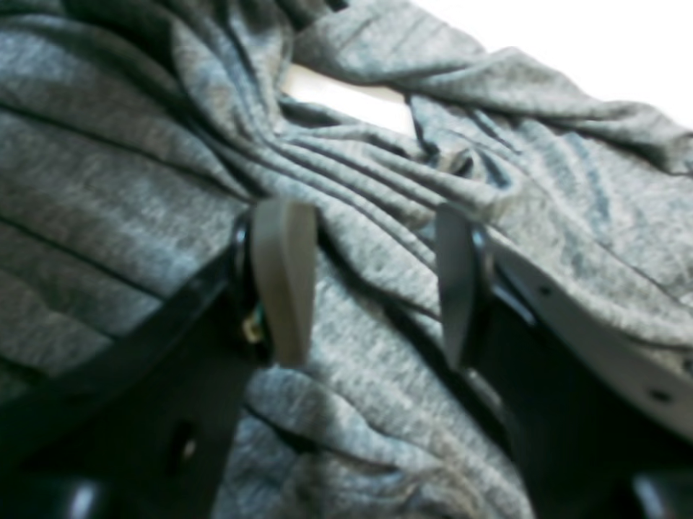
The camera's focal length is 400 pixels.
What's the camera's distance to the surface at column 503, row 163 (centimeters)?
19 centimeters
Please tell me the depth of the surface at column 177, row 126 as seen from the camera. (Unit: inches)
7 inches
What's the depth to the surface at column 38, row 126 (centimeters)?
19 centimeters
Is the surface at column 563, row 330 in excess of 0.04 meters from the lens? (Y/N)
Y
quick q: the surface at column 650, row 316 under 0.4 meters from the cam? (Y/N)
Y
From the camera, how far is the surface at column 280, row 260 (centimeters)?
8 centimeters
